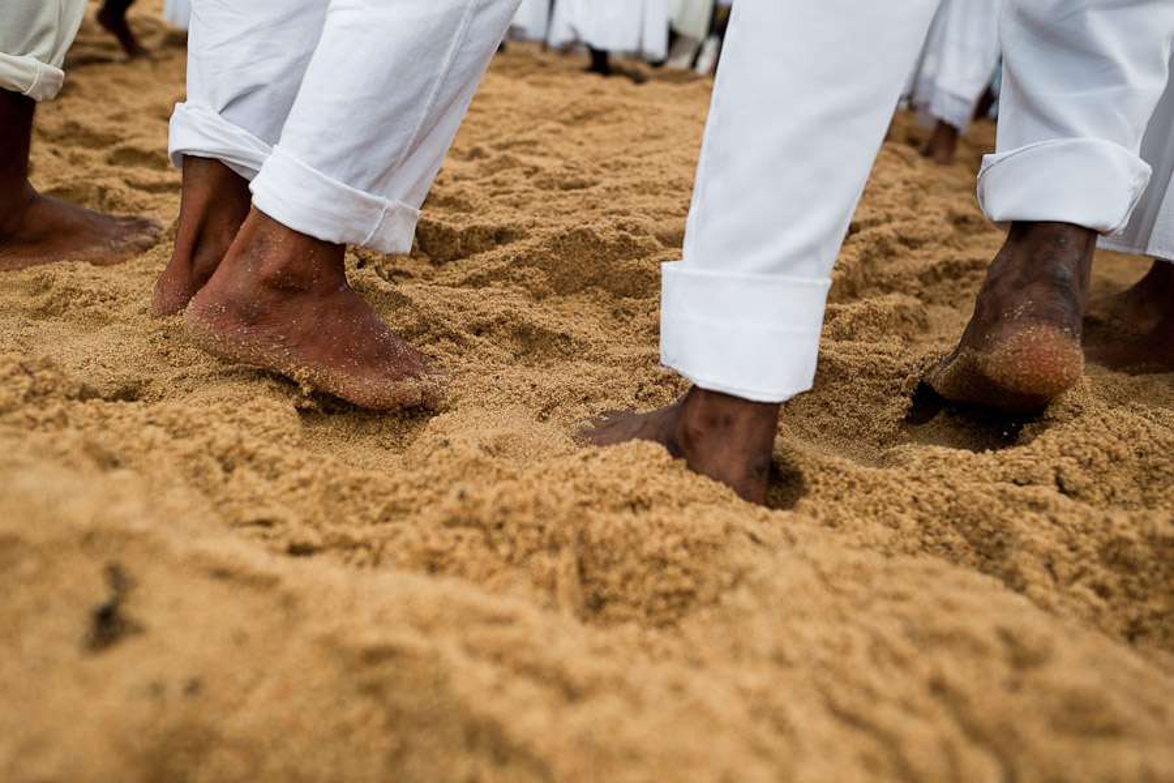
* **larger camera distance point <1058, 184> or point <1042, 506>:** point <1058, 184>
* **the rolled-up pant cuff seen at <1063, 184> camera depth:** 0.78 m
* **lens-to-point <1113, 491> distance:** 0.68 m
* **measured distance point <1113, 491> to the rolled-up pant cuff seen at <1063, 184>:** 0.29 m
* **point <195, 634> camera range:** 0.45 m
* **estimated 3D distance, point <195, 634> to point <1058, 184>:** 0.81 m
